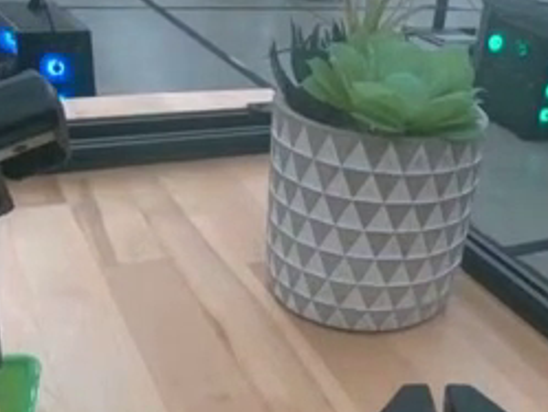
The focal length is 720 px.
If this picture were projected onto a screen, which side would the plant pot @ (366, 190) be on for the audience in front: left or right? -> right
If x were measured leftward from the right edge, which of the plant pot @ (366, 190) and the image centre would have the higher x, the centre or the object? -> the centre
